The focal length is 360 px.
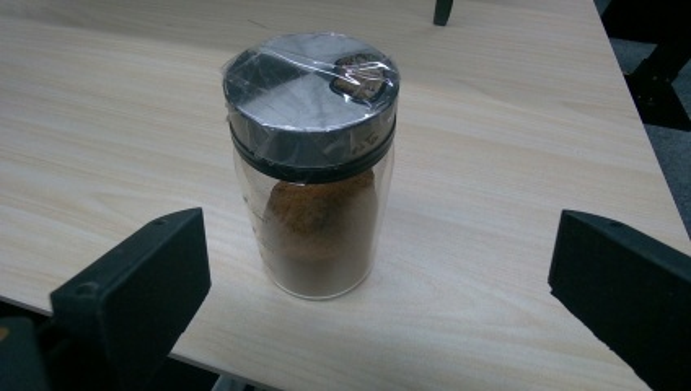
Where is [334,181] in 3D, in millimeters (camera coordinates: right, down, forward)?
(-3, -3, 90)

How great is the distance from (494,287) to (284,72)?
12.4cm

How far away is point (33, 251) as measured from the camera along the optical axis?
0.518 ft

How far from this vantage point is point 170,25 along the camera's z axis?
30.0 centimetres

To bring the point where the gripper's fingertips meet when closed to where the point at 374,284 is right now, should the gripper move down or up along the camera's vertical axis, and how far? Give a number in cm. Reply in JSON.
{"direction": "down", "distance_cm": 3.2}

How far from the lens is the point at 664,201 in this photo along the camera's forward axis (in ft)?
0.61

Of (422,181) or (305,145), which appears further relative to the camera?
(422,181)

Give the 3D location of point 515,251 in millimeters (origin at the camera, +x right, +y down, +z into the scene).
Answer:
(79, 26, 164)

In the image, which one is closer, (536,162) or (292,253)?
(292,253)

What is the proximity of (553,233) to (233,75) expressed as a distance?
0.16 m

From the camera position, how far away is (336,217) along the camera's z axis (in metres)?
0.10

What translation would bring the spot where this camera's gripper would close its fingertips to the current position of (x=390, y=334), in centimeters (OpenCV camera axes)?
(0.9, 4.8, 2.6)

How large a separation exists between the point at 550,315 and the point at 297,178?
124 millimetres

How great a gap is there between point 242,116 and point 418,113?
0.547 ft

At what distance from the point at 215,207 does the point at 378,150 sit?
0.370 ft

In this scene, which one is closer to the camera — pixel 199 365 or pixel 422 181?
pixel 199 365

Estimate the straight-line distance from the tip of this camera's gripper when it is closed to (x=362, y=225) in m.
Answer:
0.005

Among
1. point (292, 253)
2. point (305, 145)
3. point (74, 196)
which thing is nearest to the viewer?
point (305, 145)

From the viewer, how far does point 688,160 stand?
101.6 centimetres

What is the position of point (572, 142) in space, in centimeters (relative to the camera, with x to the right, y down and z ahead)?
(13.8, -3.2, 21.4)

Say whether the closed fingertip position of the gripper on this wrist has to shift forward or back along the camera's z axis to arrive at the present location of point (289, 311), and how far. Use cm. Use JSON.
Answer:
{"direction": "forward", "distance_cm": 3.1}

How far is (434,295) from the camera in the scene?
5.88 inches

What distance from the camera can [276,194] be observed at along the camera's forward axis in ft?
0.31

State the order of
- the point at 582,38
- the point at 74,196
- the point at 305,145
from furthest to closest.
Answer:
1. the point at 582,38
2. the point at 74,196
3. the point at 305,145

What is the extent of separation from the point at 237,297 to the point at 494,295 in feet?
0.36

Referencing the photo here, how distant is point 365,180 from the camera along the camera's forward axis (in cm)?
9.6

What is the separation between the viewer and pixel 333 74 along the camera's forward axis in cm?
9.0
